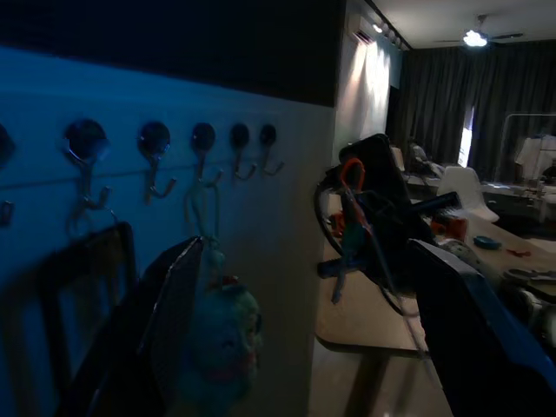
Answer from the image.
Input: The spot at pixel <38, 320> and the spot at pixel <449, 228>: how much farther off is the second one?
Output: About 29.7 in.
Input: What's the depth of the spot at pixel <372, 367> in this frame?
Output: About 25.3 in.
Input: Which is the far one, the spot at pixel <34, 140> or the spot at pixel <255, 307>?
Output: The spot at pixel <255, 307>.
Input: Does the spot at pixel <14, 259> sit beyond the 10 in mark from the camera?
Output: No.
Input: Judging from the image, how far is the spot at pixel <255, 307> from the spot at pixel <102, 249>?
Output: About 5.1 in.
